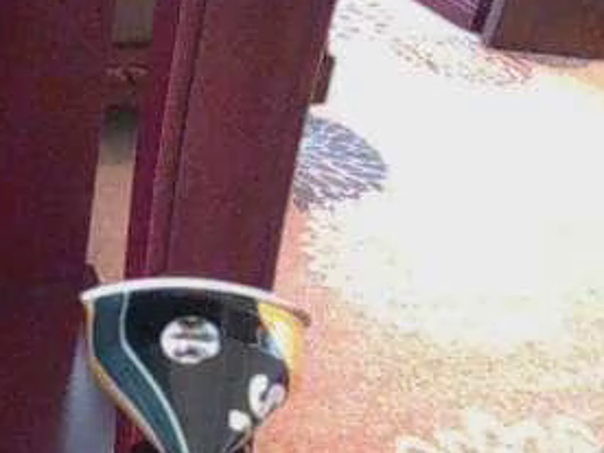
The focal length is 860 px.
> Say the depth of the spot at pixel (342, 106). (in metres) Return JSON.
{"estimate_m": 1.53}
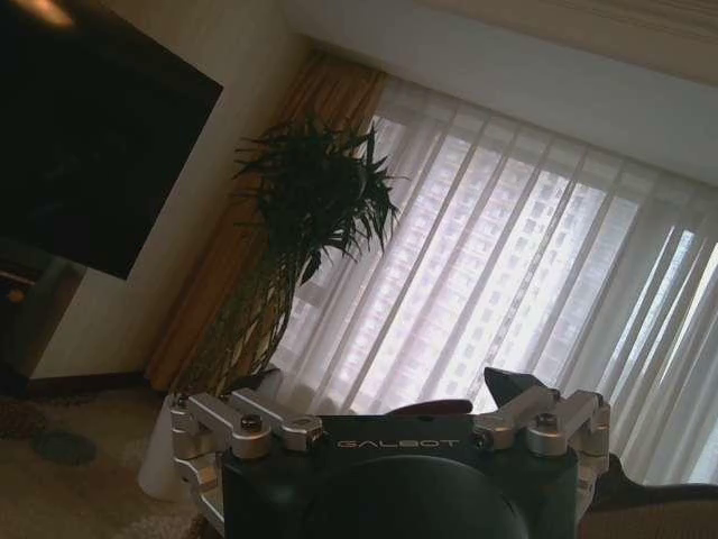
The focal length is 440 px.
> Say the depth of the spot at pixel (246, 72). (in metres) Return JSON.
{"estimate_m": 2.29}
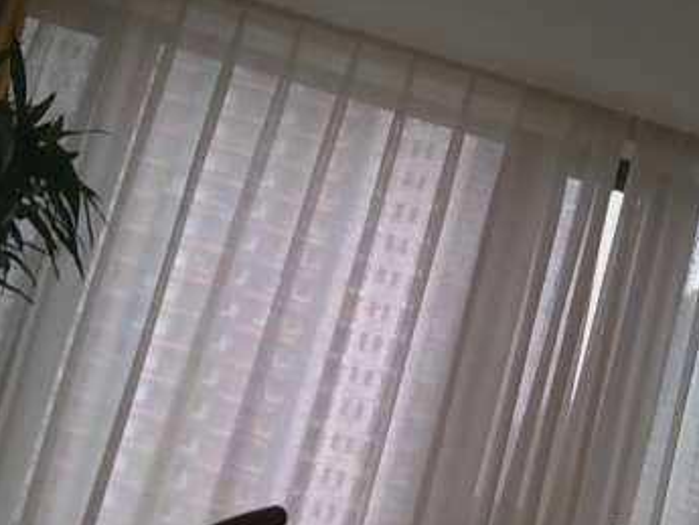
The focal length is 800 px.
> Say the depth of the spot at pixel (623, 497). (in metres) Return JSON.
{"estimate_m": 2.44}
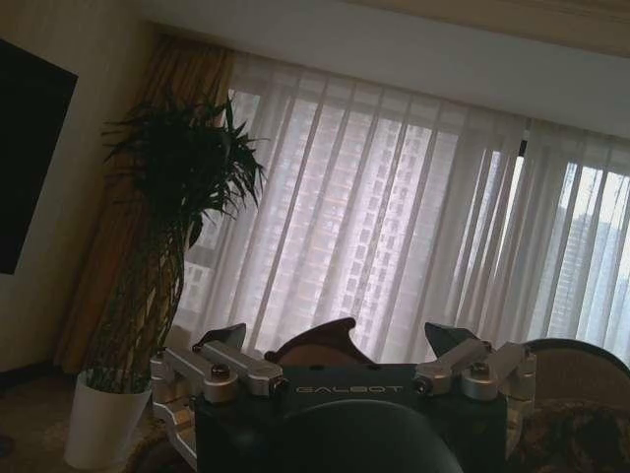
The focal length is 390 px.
> Say the depth of the spot at pixel (152, 196). (in metres) Return JSON.
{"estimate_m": 1.76}
